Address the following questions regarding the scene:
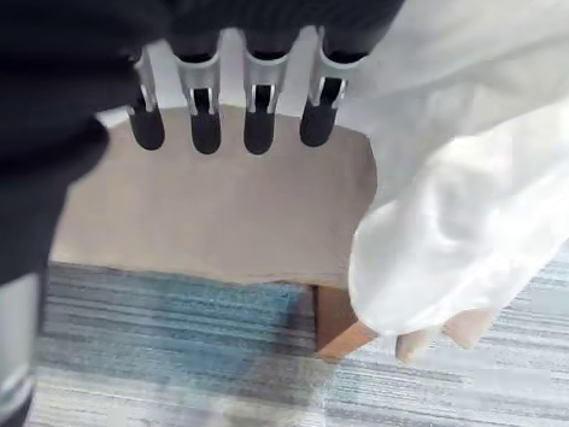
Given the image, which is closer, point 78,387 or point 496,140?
point 496,140

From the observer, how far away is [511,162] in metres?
0.15

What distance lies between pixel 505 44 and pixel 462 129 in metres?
0.03

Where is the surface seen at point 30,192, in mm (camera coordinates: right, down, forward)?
(-44, -4, 62)

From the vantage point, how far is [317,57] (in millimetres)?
123

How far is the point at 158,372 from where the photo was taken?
561 mm

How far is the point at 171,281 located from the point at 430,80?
0.56 metres

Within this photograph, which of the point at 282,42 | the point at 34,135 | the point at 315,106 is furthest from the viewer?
the point at 315,106

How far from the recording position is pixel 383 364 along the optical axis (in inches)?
24.48

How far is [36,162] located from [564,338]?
0.81 metres

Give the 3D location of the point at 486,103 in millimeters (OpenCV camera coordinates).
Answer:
(75, -41, 149)

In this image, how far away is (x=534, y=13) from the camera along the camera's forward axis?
0.431 feet

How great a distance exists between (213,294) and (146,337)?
0.406 ft

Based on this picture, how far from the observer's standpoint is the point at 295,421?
1.863 feet

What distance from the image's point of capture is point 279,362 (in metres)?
0.60

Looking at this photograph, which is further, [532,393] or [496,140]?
[532,393]

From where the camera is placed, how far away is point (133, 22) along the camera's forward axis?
0.200ft

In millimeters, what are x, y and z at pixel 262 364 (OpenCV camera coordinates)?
(-36, 239, 591)

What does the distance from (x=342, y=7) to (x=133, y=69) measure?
0.05m

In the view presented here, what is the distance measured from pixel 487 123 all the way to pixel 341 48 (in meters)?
0.07

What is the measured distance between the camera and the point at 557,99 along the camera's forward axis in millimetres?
141

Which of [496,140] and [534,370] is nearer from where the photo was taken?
[496,140]

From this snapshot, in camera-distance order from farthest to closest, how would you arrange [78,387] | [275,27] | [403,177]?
[78,387] → [403,177] → [275,27]
